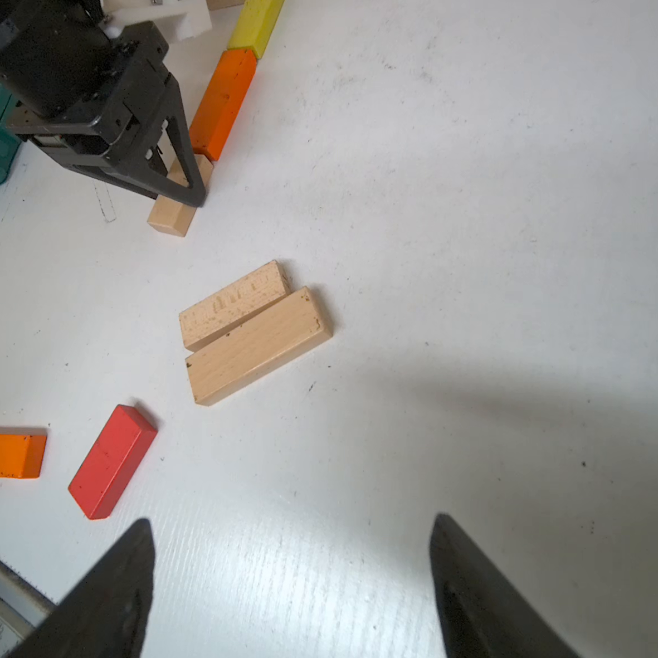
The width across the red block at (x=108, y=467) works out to 3.3 cm.
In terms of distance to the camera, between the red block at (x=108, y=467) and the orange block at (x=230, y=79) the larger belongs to the orange block.
